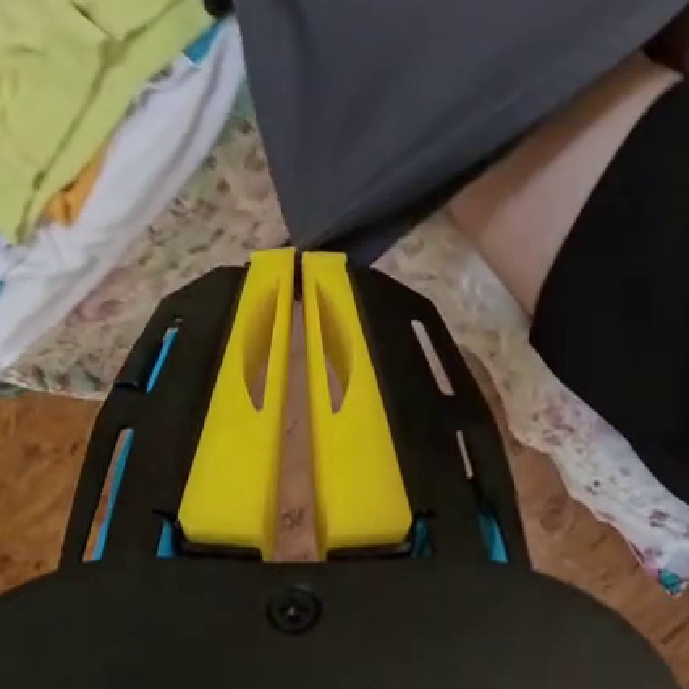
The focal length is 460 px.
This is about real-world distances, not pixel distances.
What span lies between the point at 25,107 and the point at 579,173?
474 mm

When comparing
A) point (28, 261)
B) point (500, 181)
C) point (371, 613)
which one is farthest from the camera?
point (28, 261)

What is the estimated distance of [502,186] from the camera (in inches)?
10.23

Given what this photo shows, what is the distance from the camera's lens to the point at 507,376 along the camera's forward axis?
1.242 feet

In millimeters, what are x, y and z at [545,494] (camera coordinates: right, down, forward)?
(375, 289, 803)

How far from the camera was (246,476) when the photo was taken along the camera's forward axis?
0.072 metres

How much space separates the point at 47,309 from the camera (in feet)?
1.331

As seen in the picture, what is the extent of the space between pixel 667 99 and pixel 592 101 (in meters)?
0.047

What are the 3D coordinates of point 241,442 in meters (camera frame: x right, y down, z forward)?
(-0.017, 0.017, 0.077)

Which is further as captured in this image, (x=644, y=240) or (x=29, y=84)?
(x=29, y=84)

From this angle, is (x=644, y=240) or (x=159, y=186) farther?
(x=159, y=186)

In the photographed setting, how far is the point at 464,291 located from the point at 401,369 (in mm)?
314

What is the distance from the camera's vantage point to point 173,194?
373 mm

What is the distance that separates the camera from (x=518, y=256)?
0.904 ft

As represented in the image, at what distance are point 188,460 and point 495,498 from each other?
2.00 inches

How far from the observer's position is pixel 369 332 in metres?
0.097

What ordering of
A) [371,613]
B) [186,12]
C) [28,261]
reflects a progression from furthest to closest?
[28,261] → [186,12] → [371,613]

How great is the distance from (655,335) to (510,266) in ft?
0.351

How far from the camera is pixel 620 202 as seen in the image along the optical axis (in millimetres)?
209

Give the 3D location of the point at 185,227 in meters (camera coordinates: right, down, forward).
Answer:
(-0.164, -0.118, 0.439)

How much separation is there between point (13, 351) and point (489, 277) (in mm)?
486

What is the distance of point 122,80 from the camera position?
1.089 feet

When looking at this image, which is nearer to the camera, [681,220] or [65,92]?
[681,220]
